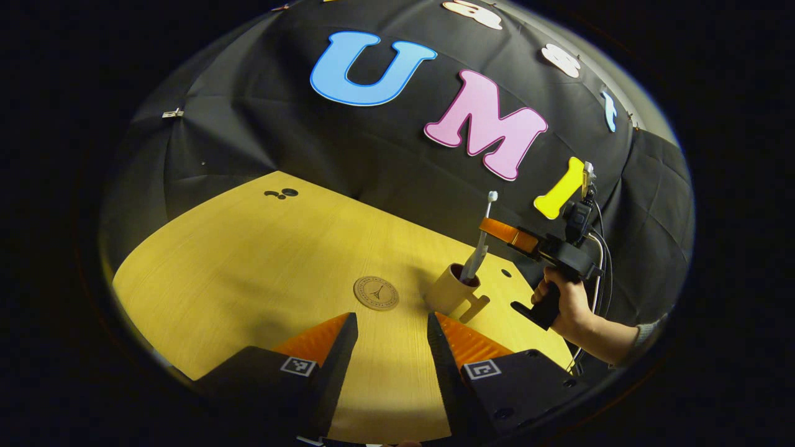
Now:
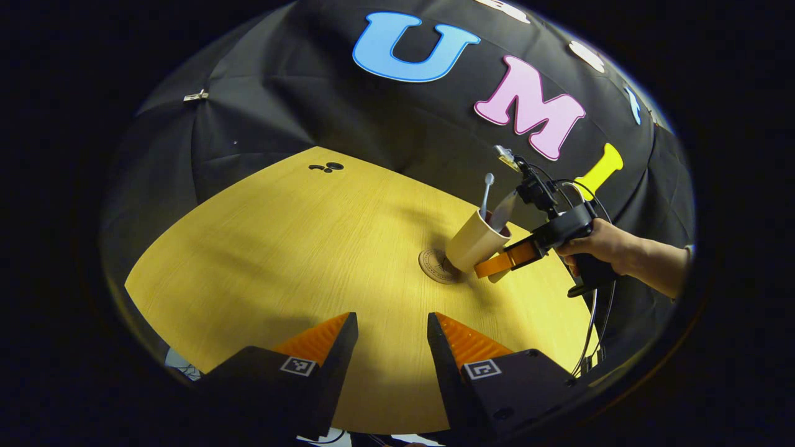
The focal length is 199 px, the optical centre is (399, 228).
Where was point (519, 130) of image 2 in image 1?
[472, 151]
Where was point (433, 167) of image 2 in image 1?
[385, 192]
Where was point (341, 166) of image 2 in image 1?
[296, 193]
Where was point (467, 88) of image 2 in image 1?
[418, 109]
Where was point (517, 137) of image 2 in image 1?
[469, 159]
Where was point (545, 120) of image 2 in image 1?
[500, 138]
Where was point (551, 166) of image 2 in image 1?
[508, 186]
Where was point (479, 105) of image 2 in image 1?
[430, 127]
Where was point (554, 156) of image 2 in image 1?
[511, 176]
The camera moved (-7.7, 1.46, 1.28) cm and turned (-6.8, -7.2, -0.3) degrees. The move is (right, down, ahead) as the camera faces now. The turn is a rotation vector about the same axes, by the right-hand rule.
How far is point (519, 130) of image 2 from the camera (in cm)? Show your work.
Same point in image 1: (472, 151)
Lens distortion: too large to triangulate
Depth ≈ 46.1 cm
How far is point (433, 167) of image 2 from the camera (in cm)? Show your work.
Same point in image 1: (385, 192)
Lens distortion: too large to triangulate
Depth ≈ 62.2 cm
